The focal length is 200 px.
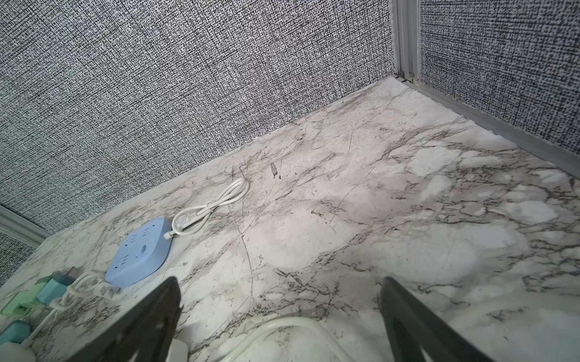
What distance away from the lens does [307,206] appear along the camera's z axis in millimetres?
293

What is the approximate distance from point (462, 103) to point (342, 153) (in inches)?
9.11

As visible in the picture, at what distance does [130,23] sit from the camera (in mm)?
378

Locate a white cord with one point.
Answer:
[289,320]

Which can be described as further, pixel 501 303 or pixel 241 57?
pixel 241 57

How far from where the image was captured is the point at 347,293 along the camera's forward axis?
19.5 centimetres

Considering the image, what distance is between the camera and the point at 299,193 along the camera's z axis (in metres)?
0.32

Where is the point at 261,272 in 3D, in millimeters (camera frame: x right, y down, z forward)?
(-27, 112, 251)

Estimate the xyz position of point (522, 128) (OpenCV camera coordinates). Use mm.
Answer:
(332, -61, 279)

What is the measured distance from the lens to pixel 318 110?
47.7cm

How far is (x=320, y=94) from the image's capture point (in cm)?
46.6

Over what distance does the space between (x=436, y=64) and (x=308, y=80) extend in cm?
24.6

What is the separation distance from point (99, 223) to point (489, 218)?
0.82m

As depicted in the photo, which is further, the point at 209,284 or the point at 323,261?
the point at 209,284

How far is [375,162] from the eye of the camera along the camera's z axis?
0.972ft

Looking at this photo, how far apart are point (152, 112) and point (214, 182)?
0.21m

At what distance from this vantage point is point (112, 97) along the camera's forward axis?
17.59 inches

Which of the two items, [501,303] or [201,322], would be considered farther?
[201,322]
